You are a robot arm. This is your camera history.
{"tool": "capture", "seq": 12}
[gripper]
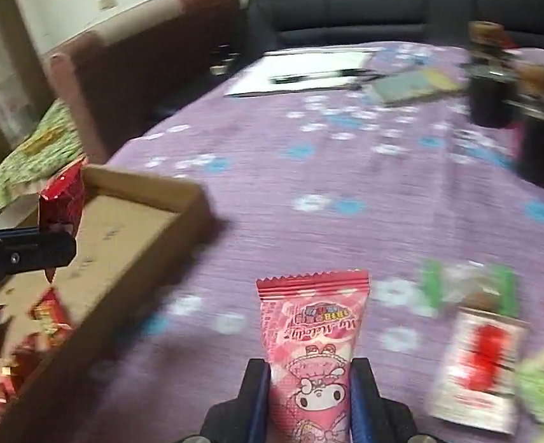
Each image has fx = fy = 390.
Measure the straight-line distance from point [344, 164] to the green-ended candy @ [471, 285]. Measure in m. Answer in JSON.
{"value_m": 0.175}
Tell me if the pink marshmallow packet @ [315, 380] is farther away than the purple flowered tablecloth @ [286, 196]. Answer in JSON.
{"value": false}
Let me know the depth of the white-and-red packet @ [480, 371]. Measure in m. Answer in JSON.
{"value_m": 0.154}
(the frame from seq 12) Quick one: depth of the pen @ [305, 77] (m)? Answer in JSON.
{"value_m": 0.552}
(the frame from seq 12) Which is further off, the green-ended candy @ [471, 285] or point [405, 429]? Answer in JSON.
{"value": "green-ended candy @ [471, 285]"}
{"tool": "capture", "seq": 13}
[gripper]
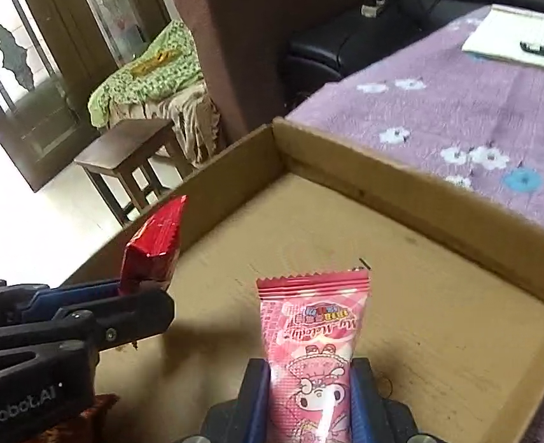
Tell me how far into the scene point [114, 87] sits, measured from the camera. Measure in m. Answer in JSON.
{"value_m": 1.999}
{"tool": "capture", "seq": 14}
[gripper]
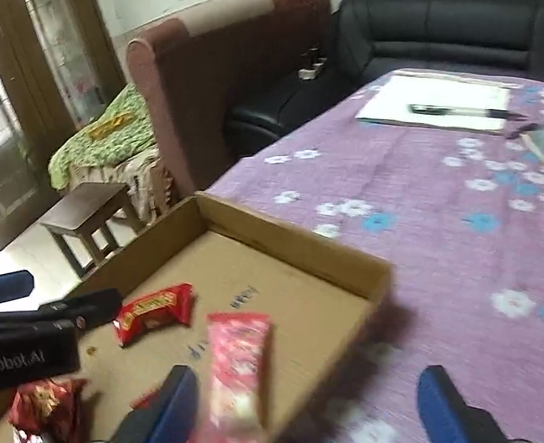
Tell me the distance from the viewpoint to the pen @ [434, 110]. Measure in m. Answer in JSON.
{"value_m": 0.458}
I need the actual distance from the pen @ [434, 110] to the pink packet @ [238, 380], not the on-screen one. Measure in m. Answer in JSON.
{"value_m": 0.413}
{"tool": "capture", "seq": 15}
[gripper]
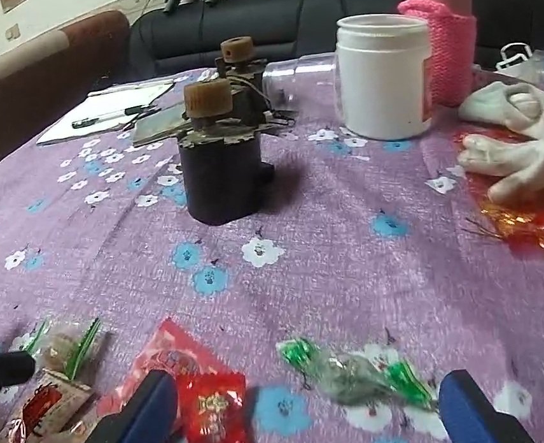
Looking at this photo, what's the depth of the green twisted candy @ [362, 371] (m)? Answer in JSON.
{"value_m": 0.147}
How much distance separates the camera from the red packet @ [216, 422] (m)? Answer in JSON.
{"value_m": 0.141}
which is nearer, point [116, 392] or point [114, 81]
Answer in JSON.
{"value": "point [116, 392]"}
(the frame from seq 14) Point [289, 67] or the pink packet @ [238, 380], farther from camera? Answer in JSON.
{"value": "point [289, 67]"}
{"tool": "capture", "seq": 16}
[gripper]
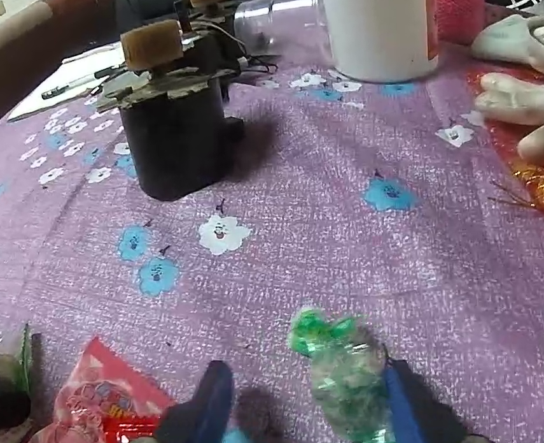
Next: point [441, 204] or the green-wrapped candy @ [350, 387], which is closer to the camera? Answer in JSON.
{"value": "green-wrapped candy @ [350, 387]"}
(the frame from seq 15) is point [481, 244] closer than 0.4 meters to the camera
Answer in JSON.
{"value": true}
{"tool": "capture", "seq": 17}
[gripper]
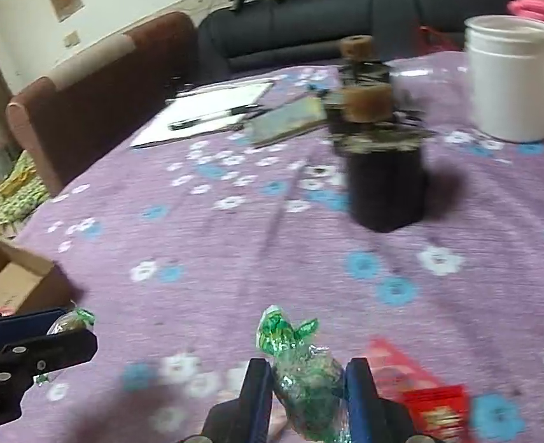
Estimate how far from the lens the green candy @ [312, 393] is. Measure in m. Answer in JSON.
{"value_m": 0.100}
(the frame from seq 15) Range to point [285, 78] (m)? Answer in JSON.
{"value_m": 0.371}
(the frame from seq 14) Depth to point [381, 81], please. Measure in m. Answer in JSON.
{"value_m": 0.590}
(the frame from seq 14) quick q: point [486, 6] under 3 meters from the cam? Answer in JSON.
{"value": true}
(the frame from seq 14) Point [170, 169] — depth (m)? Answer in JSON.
{"value_m": 1.463}
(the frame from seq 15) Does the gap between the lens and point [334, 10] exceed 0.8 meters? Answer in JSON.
{"value": true}
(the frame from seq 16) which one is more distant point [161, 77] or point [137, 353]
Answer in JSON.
{"value": "point [161, 77]"}
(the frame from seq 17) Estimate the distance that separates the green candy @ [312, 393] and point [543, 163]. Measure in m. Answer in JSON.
{"value_m": 0.286}
